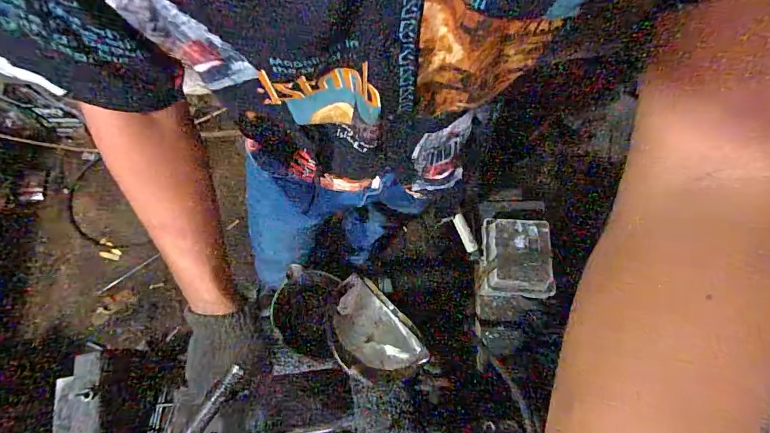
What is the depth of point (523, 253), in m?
0.651
